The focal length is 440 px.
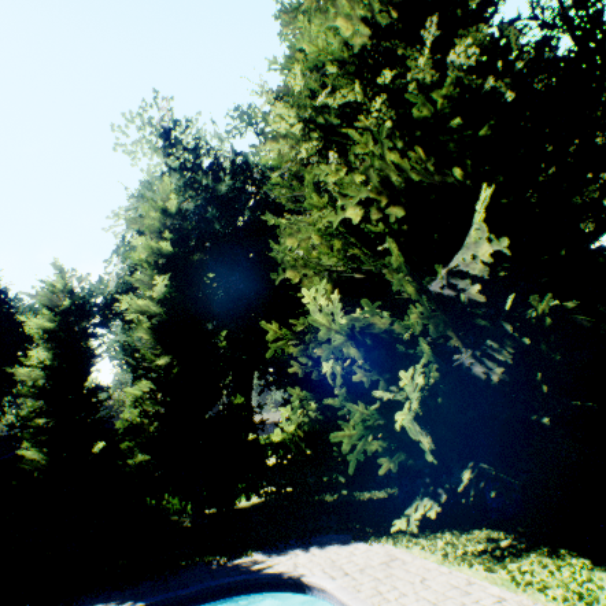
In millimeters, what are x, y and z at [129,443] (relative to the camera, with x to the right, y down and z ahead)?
(-8048, 6509, 19608)

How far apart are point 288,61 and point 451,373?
49.5ft

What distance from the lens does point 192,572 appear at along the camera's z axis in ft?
40.3

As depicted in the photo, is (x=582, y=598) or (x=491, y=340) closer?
(x=582, y=598)

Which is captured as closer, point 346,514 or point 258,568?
point 258,568

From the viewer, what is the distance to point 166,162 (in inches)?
1138

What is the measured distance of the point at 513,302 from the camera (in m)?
13.4

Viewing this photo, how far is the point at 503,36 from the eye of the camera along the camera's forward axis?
12.4 meters

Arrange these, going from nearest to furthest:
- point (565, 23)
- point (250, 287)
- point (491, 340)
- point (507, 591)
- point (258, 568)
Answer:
point (507, 591), point (491, 340), point (258, 568), point (565, 23), point (250, 287)

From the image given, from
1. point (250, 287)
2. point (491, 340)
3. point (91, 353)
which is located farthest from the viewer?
point (250, 287)

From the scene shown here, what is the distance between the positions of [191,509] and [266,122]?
716 inches

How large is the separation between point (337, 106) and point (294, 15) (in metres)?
8.57

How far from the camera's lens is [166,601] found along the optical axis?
1046cm

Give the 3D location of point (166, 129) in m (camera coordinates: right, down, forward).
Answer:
(-8.82, -11.06, 28.06)

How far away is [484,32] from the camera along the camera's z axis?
12.2m

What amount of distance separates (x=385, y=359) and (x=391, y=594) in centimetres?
622

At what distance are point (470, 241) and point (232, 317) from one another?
23.0 metres

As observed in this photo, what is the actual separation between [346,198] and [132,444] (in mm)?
14653

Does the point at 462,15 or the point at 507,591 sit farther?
the point at 462,15

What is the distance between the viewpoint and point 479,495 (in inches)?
642

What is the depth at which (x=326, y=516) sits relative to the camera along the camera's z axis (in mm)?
16850

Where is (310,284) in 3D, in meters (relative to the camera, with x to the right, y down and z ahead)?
(0.25, -0.71, 17.55)

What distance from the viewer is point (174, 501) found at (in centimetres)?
2145
